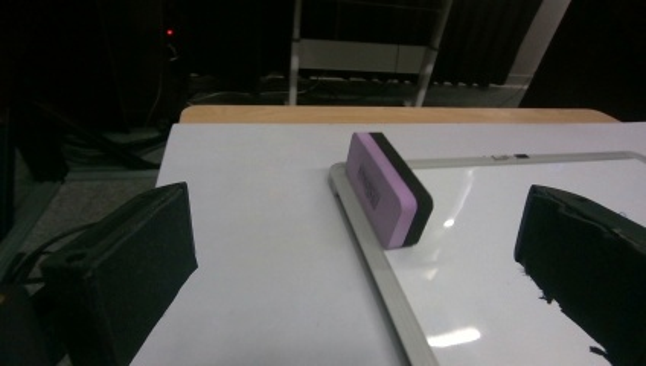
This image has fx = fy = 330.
Next: depth of the surface at (x=278, y=73) minus depth of the surface at (x=569, y=183). Report lengths in inches.
61.8 inches.

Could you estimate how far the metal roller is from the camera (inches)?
I don't see the metal roller anywhere in the frame.

Say the depth of the surface at (x=171, y=96). Report lengths in inches.
57.1 inches.

